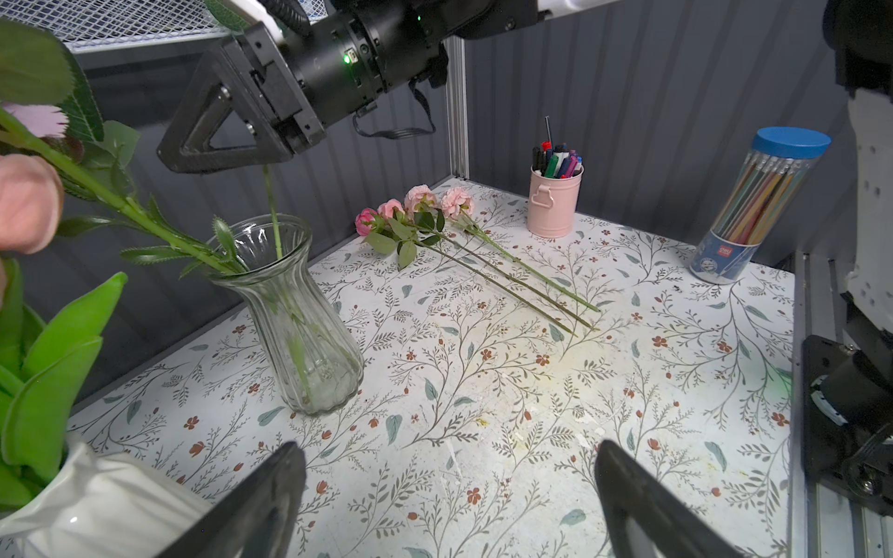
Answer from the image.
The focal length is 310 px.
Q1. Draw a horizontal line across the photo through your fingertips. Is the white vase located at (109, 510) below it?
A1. Yes.

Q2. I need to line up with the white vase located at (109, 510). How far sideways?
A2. Looks like 212 millimetres to the left.

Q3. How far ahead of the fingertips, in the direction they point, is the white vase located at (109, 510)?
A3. Around 51 millimetres forward.

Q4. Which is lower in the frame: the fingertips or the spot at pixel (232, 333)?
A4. The fingertips are lower in the frame.

